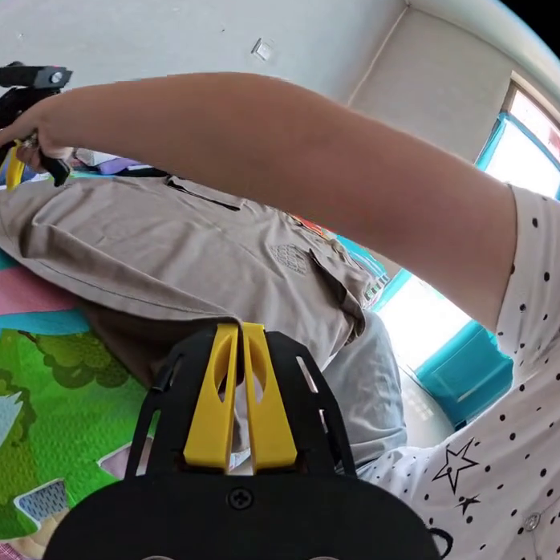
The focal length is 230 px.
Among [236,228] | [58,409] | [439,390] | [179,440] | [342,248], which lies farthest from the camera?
[439,390]

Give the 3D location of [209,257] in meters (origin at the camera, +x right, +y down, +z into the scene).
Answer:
(-0.120, -0.040, 0.377)

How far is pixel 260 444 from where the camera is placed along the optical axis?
0.185ft

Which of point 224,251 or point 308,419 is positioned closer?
point 308,419

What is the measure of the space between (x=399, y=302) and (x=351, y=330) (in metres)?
2.185

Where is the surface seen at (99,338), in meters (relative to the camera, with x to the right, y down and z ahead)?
(-0.196, 0.057, 0.188)

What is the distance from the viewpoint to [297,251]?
59.6cm

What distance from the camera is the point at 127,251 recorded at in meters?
0.314

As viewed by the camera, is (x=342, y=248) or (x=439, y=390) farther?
(x=439, y=390)

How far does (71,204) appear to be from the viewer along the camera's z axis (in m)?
0.355

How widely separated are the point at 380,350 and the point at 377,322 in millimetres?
103

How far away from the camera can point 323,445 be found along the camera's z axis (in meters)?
0.057

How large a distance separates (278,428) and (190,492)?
35 millimetres

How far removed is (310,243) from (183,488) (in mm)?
694

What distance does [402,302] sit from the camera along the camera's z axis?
229.2 centimetres

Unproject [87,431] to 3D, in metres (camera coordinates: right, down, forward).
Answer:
(-0.163, 0.124, 0.115)

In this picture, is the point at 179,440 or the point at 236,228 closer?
the point at 179,440

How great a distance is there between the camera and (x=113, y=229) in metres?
0.351

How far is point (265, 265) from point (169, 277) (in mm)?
197

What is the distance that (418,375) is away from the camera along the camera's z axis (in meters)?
2.148

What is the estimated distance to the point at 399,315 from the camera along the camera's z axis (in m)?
2.323

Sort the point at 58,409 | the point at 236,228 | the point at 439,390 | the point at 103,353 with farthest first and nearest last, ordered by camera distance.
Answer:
the point at 439,390, the point at 236,228, the point at 103,353, the point at 58,409

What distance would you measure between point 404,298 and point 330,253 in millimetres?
1975
